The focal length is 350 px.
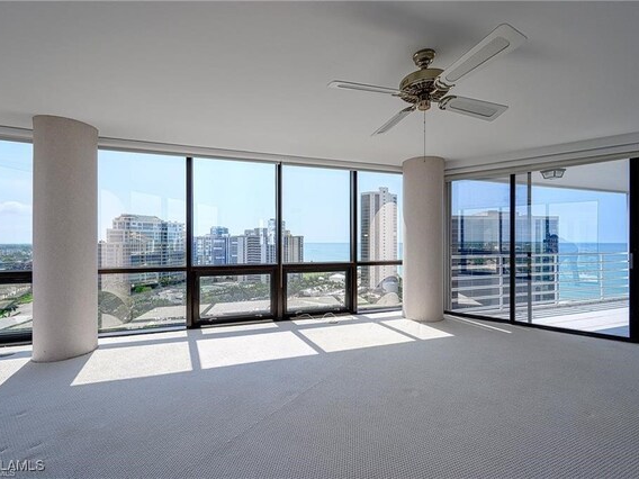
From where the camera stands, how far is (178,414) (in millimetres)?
2462

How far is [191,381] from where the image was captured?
302 cm

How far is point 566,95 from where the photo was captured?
2856 mm

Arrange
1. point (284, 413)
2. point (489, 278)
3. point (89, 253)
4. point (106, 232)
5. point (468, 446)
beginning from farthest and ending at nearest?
point (489, 278) > point (106, 232) > point (89, 253) > point (284, 413) > point (468, 446)

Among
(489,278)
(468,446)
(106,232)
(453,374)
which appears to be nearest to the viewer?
(468,446)

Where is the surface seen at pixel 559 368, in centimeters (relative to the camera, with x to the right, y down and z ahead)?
(223, 120, 322)

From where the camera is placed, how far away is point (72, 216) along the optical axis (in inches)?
140

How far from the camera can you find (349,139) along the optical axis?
422 centimetres

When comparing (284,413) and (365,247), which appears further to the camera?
(365,247)

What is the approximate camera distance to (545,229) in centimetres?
468

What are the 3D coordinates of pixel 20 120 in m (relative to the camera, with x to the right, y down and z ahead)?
(-2.99, -1.19, 3.58)

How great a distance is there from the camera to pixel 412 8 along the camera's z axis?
1823 millimetres

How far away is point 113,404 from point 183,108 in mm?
2503

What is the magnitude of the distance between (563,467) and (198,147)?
4.61 meters

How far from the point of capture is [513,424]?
7.43ft

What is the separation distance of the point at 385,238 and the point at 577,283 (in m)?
2.71

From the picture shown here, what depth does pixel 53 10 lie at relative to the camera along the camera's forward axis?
1.90 m

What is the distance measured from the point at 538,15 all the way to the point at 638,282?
374 centimetres

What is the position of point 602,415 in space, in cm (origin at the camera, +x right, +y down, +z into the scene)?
(194, 120, 236)

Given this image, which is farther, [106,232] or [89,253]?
[106,232]

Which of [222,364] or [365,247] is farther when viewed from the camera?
[365,247]

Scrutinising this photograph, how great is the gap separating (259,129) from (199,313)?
265 cm

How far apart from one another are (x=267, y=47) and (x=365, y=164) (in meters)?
3.46
